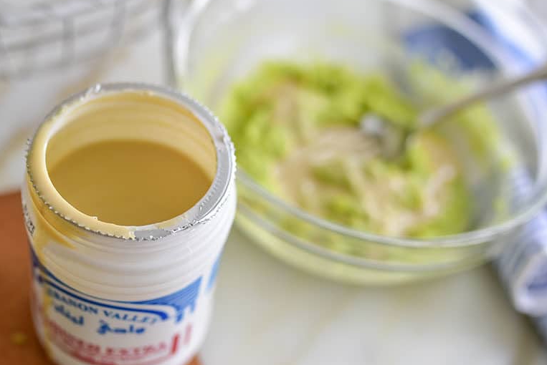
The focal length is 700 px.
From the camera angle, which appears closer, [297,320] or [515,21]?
[297,320]

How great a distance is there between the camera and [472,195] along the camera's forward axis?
650 millimetres

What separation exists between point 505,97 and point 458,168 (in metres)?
0.09

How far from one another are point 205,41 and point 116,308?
1.18ft

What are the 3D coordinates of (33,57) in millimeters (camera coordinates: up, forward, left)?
(113, 627, 216)

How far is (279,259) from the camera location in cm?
58

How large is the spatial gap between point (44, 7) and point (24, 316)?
0.74ft

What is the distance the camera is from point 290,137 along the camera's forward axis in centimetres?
65

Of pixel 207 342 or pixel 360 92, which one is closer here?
pixel 207 342

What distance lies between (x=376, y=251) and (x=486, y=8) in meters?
0.36

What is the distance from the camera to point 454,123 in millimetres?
698

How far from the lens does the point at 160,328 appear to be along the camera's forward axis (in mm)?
404

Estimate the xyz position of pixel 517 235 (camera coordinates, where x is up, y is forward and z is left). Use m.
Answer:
(-0.04, 0.56, -0.20)

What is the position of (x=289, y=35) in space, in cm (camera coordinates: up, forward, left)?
(16, 74, -2)

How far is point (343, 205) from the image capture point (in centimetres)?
59

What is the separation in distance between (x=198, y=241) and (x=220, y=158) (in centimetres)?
5

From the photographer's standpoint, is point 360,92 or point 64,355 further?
point 360,92

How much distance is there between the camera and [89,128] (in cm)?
41

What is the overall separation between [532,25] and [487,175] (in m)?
0.18

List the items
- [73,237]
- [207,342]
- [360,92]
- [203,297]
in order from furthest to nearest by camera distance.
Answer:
[360,92], [207,342], [203,297], [73,237]

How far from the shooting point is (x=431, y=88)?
0.73 meters

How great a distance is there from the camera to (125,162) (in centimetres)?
43

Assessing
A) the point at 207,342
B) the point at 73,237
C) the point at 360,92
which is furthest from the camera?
the point at 360,92
